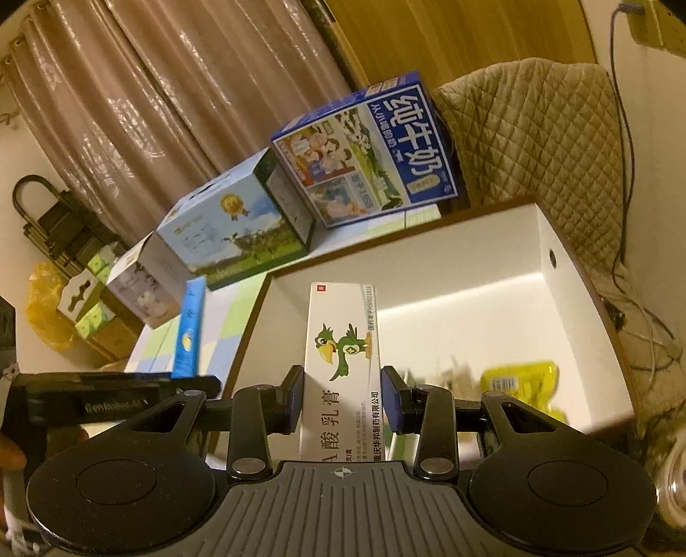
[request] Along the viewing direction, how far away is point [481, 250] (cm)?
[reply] 34.2 centimeters
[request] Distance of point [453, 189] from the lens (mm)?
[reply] 516 millimeters
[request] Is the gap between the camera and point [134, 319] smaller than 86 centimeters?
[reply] no
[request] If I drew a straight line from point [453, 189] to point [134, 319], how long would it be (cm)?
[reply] 137.1 centimeters
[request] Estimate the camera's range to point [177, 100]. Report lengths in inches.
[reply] 44.7 inches
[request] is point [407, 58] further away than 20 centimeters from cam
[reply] yes
